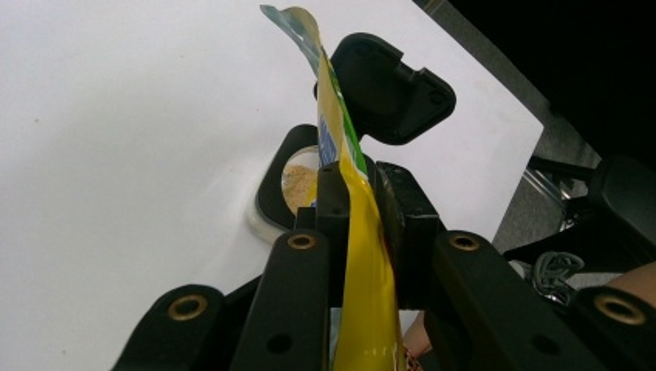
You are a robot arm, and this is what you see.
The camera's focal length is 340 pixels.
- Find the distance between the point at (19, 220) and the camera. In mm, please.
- 230 mm
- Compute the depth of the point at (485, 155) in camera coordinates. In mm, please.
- 394 mm
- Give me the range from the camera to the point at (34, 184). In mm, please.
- 238 mm
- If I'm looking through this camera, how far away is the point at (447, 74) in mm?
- 405 mm
